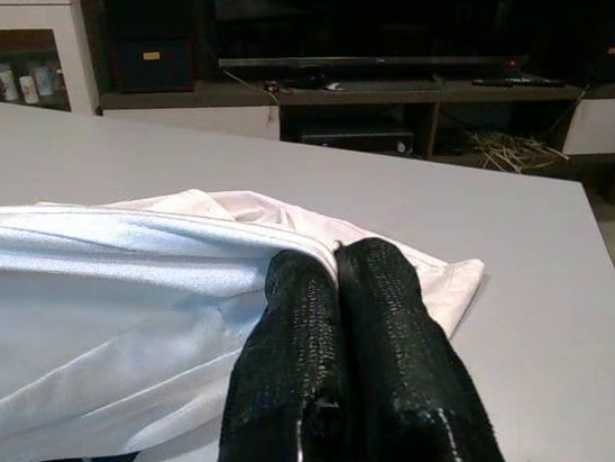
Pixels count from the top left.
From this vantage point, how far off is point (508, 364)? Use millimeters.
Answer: 284 mm
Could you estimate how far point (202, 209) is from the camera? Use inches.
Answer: 17.4 in
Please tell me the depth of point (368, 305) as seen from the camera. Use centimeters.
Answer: 7.4 cm
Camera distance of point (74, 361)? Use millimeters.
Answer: 132 mm
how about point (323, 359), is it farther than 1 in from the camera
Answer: yes
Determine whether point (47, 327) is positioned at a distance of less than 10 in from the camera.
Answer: yes
